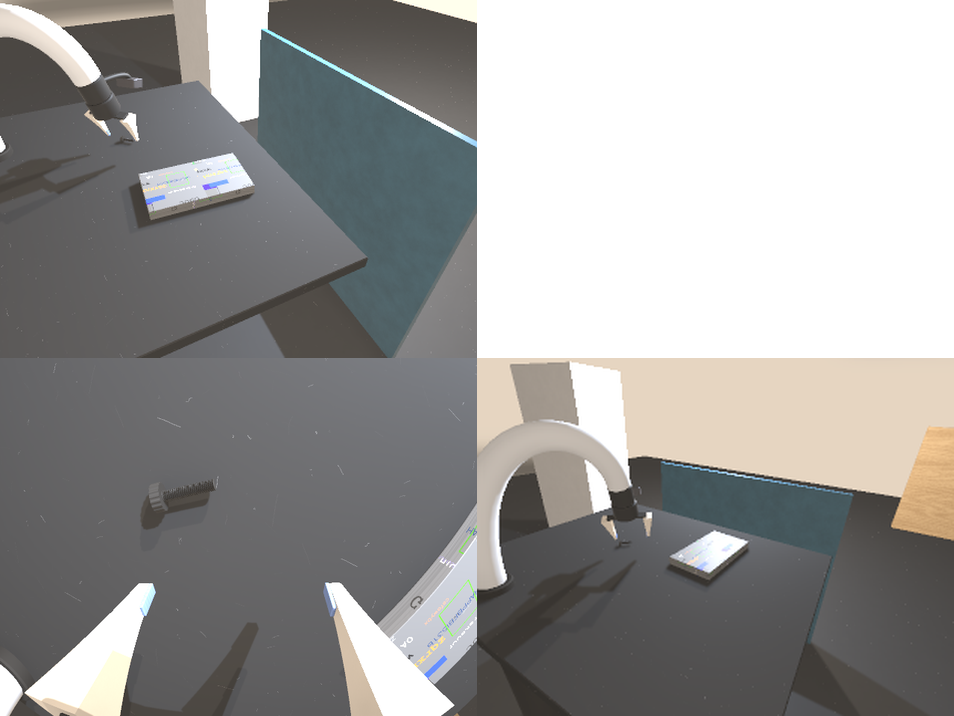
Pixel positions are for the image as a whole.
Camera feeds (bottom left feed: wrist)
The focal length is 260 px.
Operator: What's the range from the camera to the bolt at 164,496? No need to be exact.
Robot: 15 cm
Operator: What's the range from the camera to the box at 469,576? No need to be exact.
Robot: 17 cm
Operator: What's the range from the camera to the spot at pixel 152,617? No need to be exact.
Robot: 20 cm
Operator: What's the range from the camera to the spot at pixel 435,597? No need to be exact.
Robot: 17 cm
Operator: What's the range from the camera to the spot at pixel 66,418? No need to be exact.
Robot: 15 cm
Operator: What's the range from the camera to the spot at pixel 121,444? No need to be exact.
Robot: 16 cm
